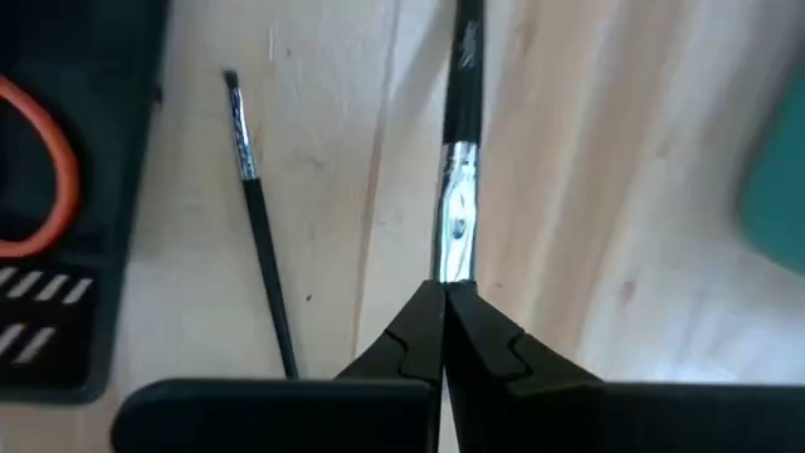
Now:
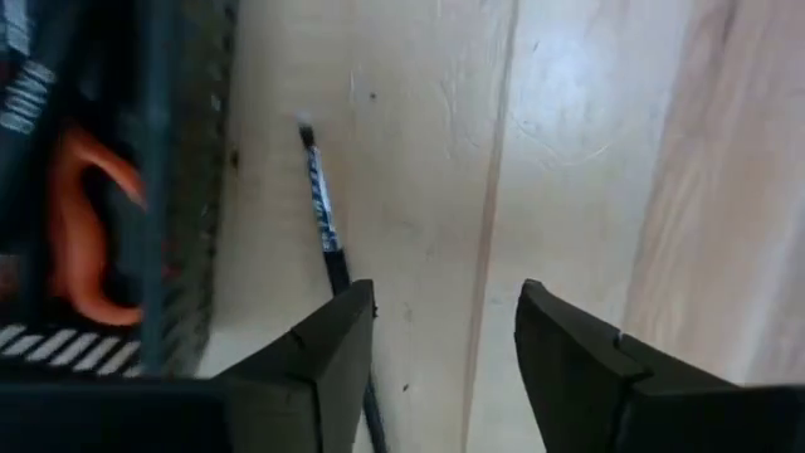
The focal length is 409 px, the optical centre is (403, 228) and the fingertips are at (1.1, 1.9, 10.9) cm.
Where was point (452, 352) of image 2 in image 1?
[346, 266]
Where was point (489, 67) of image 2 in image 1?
[380, 42]
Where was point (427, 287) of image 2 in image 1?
[327, 212]
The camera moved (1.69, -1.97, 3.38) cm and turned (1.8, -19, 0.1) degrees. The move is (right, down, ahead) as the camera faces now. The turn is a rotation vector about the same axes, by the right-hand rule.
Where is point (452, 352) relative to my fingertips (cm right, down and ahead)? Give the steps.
Match in image 1: (346, 266)
Lens distortion: small
Corrected for the turn = (346, 266) rotated by (-1.8, 19, -0.1) degrees = (483, 280)
Disparity in y = 280 - 352 = -72 px
Pixels from centre = 280 - 228 = 52 px
Depth = (focal length * move down - pixels from centre * move ahead) / disparity = (409 * (-1.97) - 52 * 3.38) / (-72) = (-805.73 - 175.76) / (-72) = -981.49 / (-72) = 13.6 cm
Right of the camera = (x - centre x) * depth / focal length = (452 - 403) * 13.6 / 409 = 1.6 cm
Down from the camera = (y - centre y) * depth / focal length = (352 - 228) * 13.6 / 409 = 4.1 cm
Offset = (right, down, depth) - fingertips = (1.6, 4.1, 13.6) - (1.1, 1.9, 10.9) = (0.5, 2.2, 2.7) cm
Is that point where the fingertips would close? no
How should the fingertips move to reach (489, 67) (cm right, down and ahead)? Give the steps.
Match in image 1: (380, 42)
Lens distortion: small
Corrected for the turn = (380, 42) rotated by (-1.8, 19, -0.1) degrees = (518, 51)
Disparity in x = 518 - 489 = 29 px
Pixels from centre = 518 - 403 = 115 px
Depth = (focal length * move right - pixels from centre * move ahead) / disparity = (409 * 1.69 - 115 * 3.38) / 29 = (691.21 - 388.7) / 29 = 302.51 / 29 = 10.4 cm
Right of the camera = (x - centre x) * depth / focal length = (489 - 403) * 10.4 / 409 = 2.2 cm
Down from the camera = (y - centre y) * depth / focal length = (67 - 228) * 10.4 / 409 = -4.1 cm
Offset = (right, down, depth) - fingertips = (2.2, -4.1, 10.4) - (1.1, 1.9, 10.9) = (1.1, -6.0, -0.5) cm
Is that point where the fingertips would close? no
